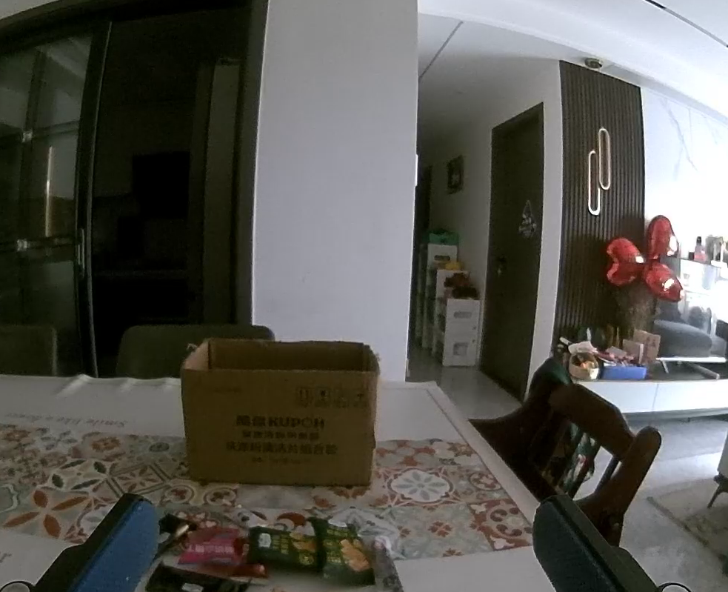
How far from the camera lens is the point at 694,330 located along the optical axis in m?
2.688

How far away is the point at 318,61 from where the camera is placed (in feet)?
5.182

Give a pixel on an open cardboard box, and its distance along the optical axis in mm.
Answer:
[278,413], 498 mm

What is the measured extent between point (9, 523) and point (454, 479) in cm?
55.5

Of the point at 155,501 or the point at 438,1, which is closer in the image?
the point at 155,501

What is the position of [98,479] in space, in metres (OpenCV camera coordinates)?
(-0.342, 0.225, 0.480)

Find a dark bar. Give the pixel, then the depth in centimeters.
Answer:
(190, 587), 30.6 centimeters

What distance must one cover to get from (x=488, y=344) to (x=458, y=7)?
8.425 feet

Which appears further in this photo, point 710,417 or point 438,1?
point 710,417

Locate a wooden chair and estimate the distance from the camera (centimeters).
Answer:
[575,443], 70.4 centimeters

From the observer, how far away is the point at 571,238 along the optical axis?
2.576 meters

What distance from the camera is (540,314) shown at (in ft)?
9.281

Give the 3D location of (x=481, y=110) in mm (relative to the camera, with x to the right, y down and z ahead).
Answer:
(1005, -1612, 3620)

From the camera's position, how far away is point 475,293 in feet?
13.032

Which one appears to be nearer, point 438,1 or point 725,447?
point 725,447

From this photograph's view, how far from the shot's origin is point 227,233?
174.1 centimetres

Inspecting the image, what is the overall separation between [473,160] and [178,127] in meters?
3.004

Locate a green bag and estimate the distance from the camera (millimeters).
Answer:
(312,549), 371 millimeters

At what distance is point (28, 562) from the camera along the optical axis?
0.296 m

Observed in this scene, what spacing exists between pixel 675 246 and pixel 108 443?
3211mm

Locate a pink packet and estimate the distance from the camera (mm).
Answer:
(212, 549), 348 mm

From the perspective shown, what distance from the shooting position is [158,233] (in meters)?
1.743
